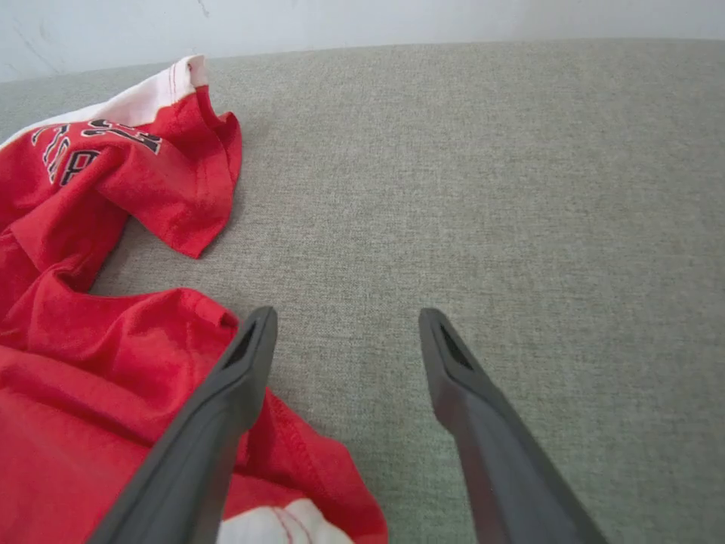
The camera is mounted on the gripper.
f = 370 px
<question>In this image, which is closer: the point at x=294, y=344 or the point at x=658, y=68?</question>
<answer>the point at x=294, y=344</answer>
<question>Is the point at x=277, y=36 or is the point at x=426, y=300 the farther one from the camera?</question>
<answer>the point at x=277, y=36</answer>
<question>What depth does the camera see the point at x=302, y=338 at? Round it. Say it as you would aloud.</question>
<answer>six inches</answer>
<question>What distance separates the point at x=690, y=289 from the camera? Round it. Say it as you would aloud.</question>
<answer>six inches</answer>
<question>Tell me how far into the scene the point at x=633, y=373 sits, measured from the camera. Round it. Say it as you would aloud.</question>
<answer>five inches</answer>
